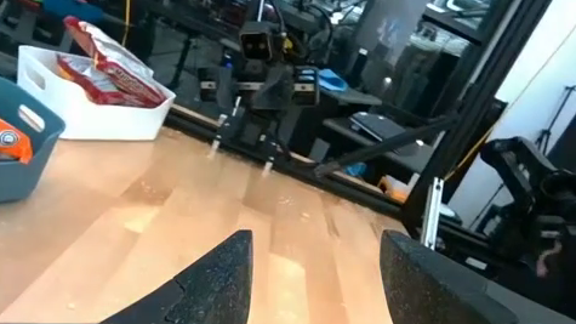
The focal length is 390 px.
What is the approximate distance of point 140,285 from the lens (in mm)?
332

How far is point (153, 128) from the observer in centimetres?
63.4

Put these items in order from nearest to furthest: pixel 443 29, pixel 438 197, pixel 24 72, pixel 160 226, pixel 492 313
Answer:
1. pixel 492 313
2. pixel 160 226
3. pixel 24 72
4. pixel 438 197
5. pixel 443 29

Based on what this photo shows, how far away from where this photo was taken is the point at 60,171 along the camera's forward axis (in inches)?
17.43

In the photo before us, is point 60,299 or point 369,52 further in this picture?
point 369,52

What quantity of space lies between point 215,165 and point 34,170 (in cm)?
32.3

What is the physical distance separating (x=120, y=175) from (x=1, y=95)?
15.3 centimetres

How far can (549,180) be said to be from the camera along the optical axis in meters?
0.713

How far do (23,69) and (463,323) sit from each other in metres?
0.599

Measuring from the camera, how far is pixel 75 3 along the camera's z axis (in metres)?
1.763

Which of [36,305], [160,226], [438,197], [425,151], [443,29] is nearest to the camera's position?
[36,305]

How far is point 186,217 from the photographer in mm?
467

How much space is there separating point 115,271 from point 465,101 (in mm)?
654

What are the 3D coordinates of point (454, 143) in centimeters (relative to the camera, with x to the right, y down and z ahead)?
(31.5, -3.4, 75.2)

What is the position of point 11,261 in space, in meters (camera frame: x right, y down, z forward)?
(-0.216, 0.078, 0.296)

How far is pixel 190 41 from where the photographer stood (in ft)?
11.033

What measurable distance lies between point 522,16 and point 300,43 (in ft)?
1.195

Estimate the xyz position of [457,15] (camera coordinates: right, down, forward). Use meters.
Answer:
(1.466, -1.267, 3.458)

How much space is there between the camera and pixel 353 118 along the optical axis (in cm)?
121.0

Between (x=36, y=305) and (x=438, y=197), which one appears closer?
(x=36, y=305)

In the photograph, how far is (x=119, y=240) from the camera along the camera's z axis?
1.232ft

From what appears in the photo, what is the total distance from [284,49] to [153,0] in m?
3.000

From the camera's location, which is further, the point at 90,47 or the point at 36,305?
the point at 90,47
